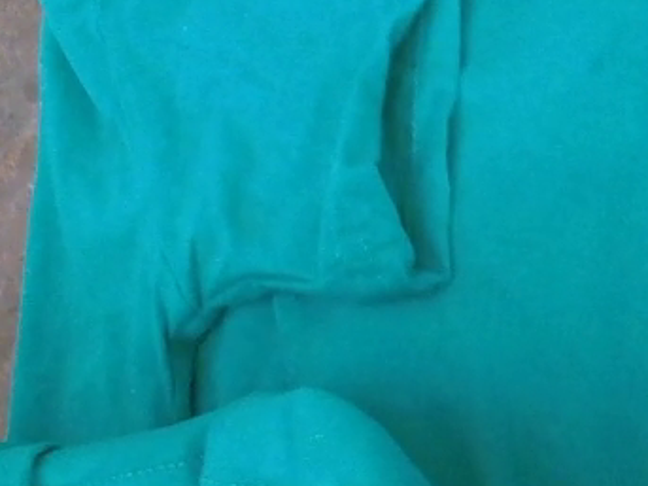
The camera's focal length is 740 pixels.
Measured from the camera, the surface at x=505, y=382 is 16.6 centimeters away.
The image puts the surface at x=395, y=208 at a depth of 17.9 centimeters.
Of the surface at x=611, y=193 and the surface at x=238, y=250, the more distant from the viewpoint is the surface at x=238, y=250.
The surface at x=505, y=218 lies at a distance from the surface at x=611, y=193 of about 2.5 centimeters.
